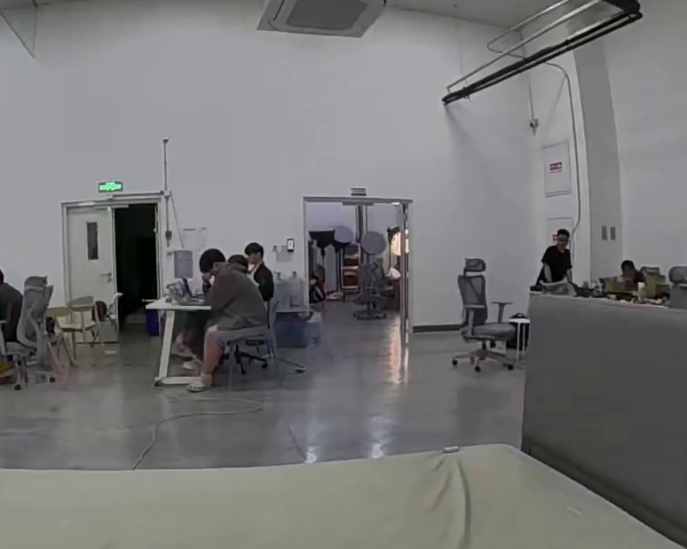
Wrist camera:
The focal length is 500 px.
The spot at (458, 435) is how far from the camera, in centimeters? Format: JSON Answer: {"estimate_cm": 324.3}
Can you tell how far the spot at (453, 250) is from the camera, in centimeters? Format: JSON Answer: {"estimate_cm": 809.6}
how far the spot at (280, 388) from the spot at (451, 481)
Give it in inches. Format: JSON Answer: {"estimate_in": 129.6}
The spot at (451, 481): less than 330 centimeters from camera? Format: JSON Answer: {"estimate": true}
